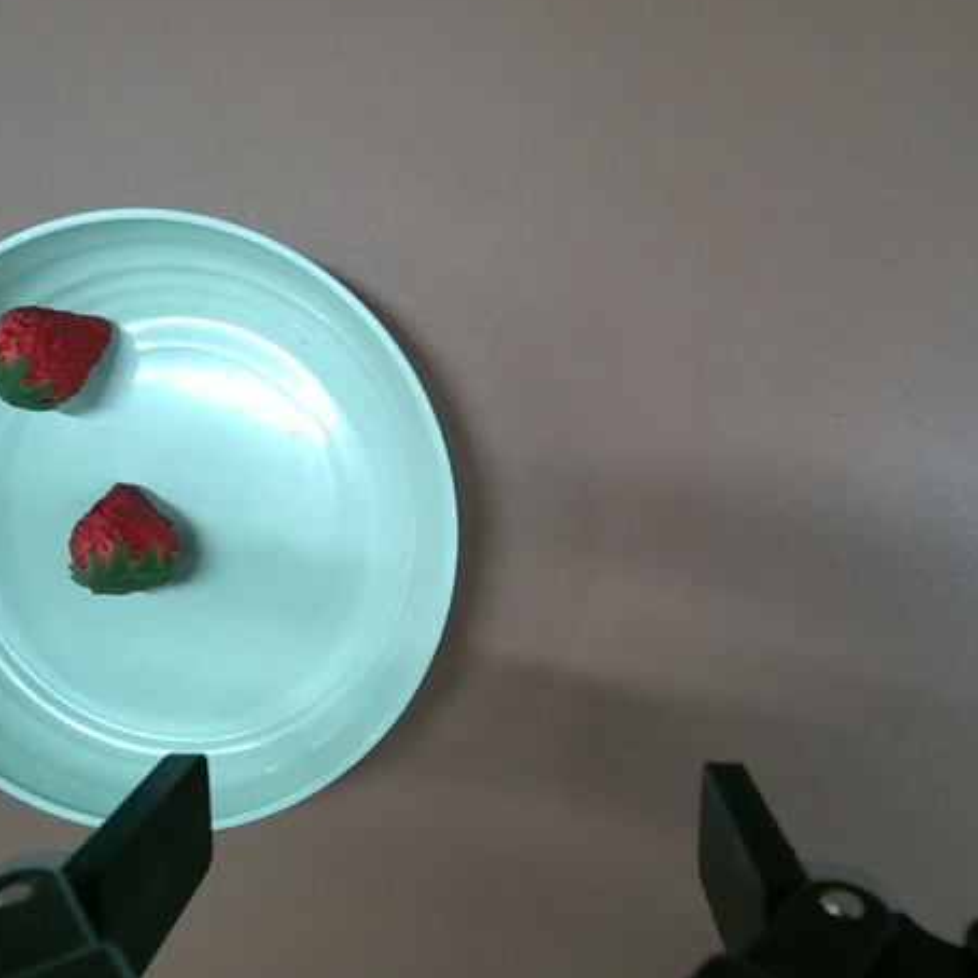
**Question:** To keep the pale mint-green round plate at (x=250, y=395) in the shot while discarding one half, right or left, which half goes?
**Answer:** right

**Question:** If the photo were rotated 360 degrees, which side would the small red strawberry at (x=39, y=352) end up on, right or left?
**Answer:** left

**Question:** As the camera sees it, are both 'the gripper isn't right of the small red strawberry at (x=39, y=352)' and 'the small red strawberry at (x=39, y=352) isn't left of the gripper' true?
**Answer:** no

